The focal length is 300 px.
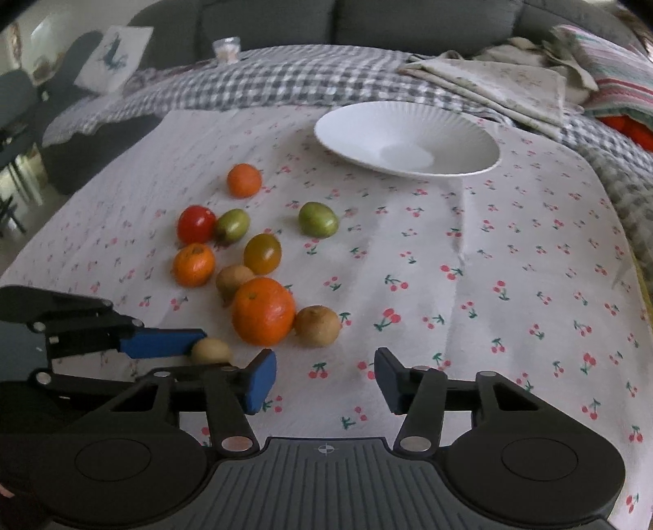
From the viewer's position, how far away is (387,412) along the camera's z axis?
15.8 centimetres

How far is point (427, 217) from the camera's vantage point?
0.866ft

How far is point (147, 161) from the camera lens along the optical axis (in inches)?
16.14

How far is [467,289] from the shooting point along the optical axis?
0.689 feet

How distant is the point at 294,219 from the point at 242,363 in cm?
14.3

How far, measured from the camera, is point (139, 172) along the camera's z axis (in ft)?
1.272

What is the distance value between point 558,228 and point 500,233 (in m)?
0.076

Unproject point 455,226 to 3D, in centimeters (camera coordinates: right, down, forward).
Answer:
(11.5, -5.0, 25.4)

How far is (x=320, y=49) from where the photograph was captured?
0.700m

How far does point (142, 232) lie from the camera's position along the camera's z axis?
0.289 meters

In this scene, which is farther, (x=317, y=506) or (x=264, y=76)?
(x=264, y=76)

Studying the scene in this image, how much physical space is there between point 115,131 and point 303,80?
23.10 inches

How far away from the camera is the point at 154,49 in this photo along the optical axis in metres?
0.888

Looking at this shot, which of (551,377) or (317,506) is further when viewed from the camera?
(551,377)

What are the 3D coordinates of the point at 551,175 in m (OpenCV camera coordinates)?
(0.285, -0.136, 0.293)

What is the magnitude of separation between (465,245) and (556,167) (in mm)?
235

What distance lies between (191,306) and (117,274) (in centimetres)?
11.0

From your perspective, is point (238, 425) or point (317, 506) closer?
point (317, 506)

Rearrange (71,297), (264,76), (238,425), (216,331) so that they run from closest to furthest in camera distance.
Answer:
(238,425), (71,297), (216,331), (264,76)

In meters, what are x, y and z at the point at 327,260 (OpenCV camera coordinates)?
(0.000, -0.016, 0.237)

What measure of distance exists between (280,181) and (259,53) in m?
0.766

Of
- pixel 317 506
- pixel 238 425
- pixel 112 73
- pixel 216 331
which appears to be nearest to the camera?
pixel 317 506

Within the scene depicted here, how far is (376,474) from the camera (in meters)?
0.048
